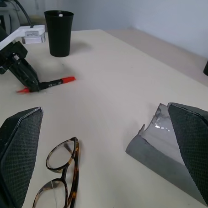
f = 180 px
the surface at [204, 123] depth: 7.5 cm
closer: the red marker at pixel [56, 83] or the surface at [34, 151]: the surface at [34, 151]
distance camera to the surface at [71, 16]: 47.2 cm
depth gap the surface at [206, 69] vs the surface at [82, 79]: 10.9 cm
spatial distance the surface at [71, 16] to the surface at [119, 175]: 41.4 cm
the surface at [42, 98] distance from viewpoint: 35.3 cm
